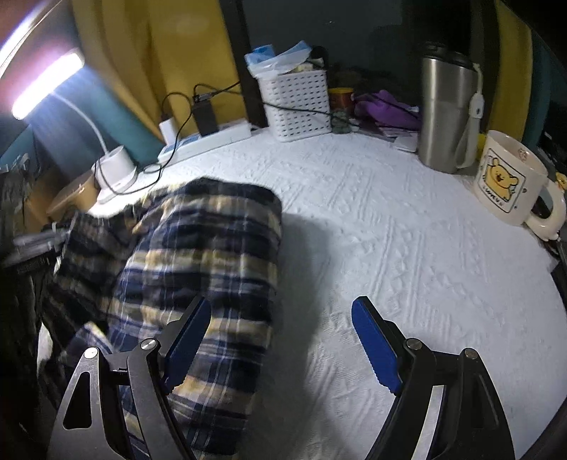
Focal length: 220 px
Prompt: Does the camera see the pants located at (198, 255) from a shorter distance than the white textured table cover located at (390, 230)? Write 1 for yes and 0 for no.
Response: 1

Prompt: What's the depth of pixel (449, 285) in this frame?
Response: 5.3 in.

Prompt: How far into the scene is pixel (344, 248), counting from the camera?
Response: 7.0 in.

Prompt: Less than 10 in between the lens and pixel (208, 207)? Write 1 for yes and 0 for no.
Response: 1

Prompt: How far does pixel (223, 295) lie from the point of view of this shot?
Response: 5.2 in.

